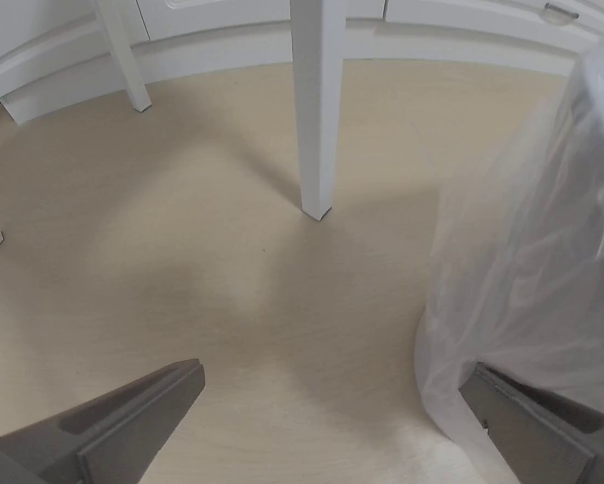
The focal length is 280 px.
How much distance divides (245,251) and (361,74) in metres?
0.377

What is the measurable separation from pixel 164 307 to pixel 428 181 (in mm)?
341

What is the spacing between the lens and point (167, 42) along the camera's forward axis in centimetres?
39.9

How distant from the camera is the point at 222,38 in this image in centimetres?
41.1

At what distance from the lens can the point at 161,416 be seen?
0.071 metres

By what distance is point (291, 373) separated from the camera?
24.7cm

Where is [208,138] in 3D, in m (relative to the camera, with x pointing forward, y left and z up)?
(0.384, 0.136, 0.146)

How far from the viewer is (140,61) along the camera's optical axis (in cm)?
41.9

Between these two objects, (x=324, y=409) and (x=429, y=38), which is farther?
(x=429, y=38)

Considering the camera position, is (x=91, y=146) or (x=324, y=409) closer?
(x=324, y=409)

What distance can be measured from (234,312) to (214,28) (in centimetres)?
43.4

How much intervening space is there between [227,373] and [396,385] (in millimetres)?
156

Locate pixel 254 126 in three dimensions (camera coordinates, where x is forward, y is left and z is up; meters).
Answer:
(0.391, 0.071, 0.166)

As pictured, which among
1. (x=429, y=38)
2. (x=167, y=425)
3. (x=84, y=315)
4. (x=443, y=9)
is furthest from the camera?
(x=429, y=38)

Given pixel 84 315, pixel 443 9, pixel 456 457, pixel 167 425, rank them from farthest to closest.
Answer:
pixel 443 9, pixel 84 315, pixel 456 457, pixel 167 425

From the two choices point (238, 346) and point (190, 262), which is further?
point (190, 262)

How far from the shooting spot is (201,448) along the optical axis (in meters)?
0.219

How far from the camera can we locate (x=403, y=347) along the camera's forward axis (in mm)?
252

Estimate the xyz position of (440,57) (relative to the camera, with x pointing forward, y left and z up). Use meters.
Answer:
(0.470, -0.279, 0.376)

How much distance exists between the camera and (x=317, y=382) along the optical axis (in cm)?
24.3

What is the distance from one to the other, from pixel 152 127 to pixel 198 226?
0.217m

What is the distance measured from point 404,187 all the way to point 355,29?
1.052 feet

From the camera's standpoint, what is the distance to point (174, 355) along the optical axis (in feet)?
0.846
